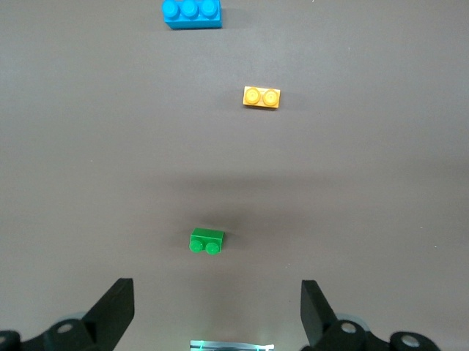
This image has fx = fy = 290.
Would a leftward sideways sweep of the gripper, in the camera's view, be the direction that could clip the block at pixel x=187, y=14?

yes

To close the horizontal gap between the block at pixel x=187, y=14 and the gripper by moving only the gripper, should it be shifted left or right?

left

